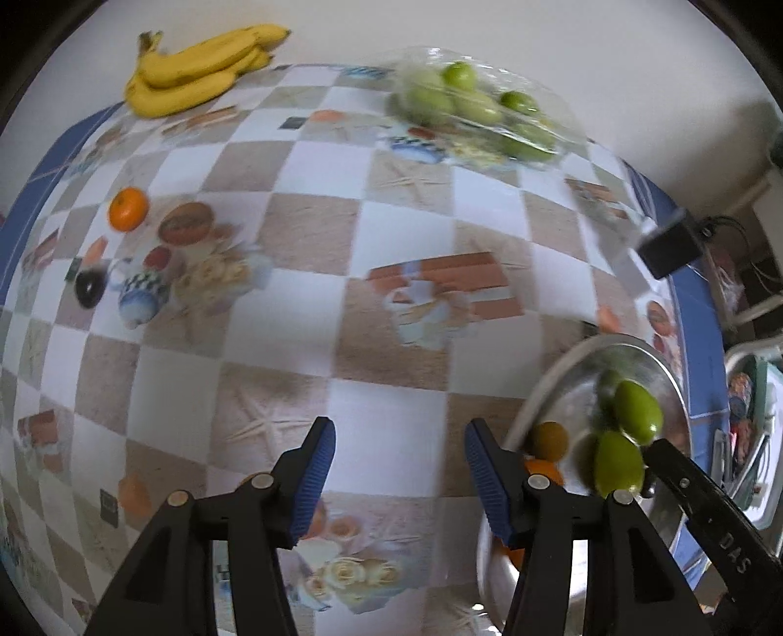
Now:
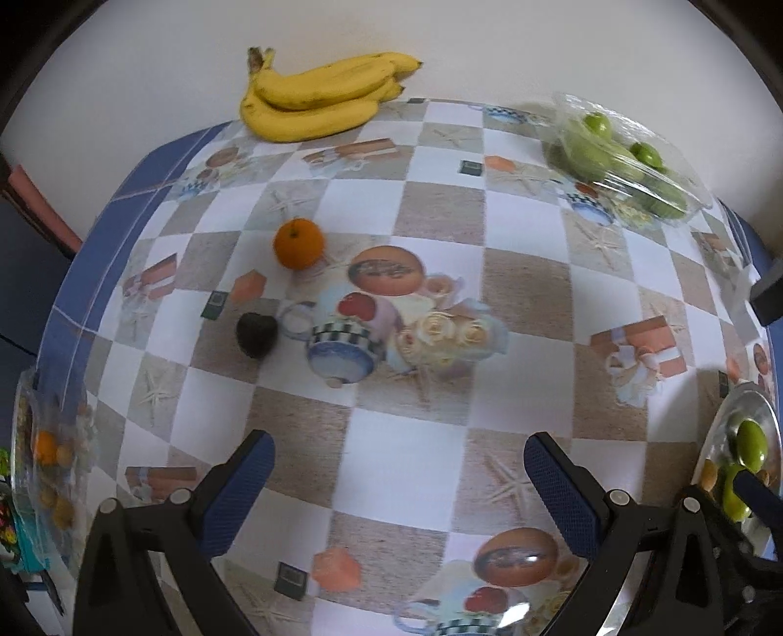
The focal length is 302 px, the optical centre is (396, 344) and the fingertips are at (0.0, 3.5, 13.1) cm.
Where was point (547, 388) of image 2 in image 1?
[307, 323]
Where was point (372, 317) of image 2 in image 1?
[165, 265]
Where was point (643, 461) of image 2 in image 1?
[441, 414]
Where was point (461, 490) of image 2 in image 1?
[215, 423]
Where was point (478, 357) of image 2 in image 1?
[239, 293]
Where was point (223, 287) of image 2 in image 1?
[81, 253]
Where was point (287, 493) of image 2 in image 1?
[101, 424]
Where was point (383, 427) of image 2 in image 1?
[158, 360]
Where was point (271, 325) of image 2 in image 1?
[95, 280]
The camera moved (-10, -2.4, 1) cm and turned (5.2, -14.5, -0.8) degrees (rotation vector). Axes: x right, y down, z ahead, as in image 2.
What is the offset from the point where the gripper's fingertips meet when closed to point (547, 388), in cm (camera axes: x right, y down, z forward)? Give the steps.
In image 1: (307, 323)
Lens distortion: too large to triangulate
Estimated depth ~ 16.5 cm
Right of the camera ~ 9.1 cm
Down from the camera ~ 2.7 cm
From the fingertips = (right, down, depth) - fingertips = (9.1, 2.7, 16.5) - (0.0, 3.5, 13.1) = (9.1, -0.8, 3.4) cm
Between the fingers? no
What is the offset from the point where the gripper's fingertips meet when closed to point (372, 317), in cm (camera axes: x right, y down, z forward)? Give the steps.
In image 1: (165, 265)
Lens distortion: too large to triangulate
Estimated depth ~ 18.9 cm
Right of the camera = (x - centre x) * depth / focal length = (372 - 396) * 18.9 / 302 = -1.5 cm
Down from the camera = (y - centre y) * depth / focal length = (317 - 344) * 18.9 / 302 = -1.7 cm
From the fingertips = (right, down, depth) - fingertips = (-1.5, -1.7, 18.9) - (0.0, 3.5, 13.1) = (-1.5, -5.2, 5.8) cm
Between the fingers? no
